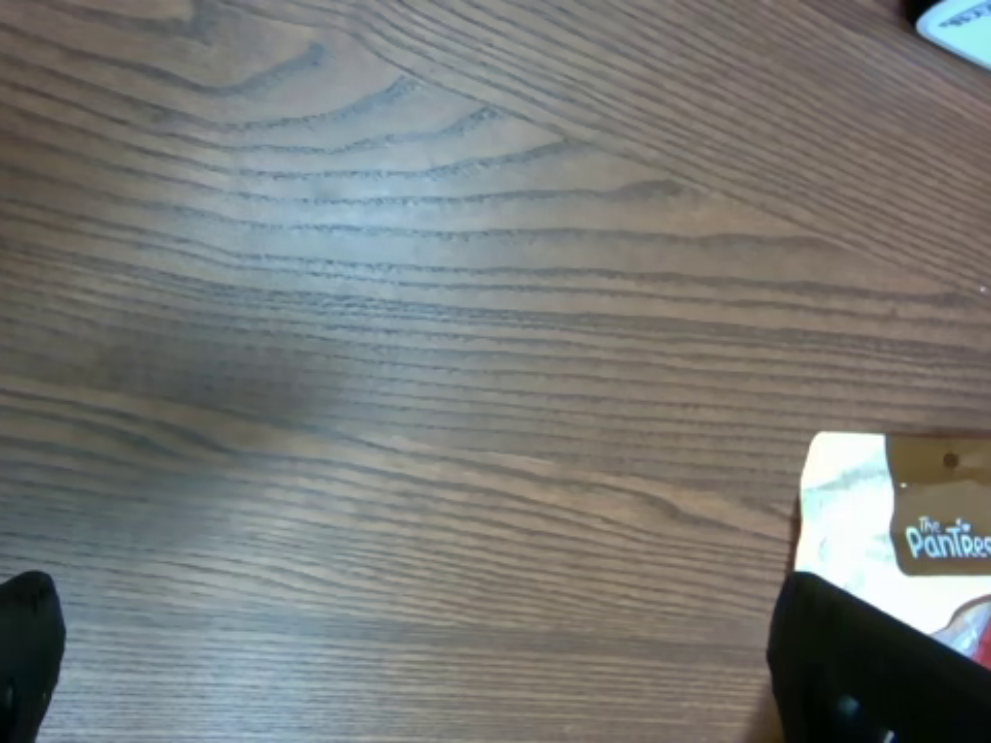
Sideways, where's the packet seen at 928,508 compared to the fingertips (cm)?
That's 25.4 cm to the right.

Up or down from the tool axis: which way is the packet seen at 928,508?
Move the gripper down.

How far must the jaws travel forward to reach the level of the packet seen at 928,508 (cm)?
Around 19.0 cm to go.

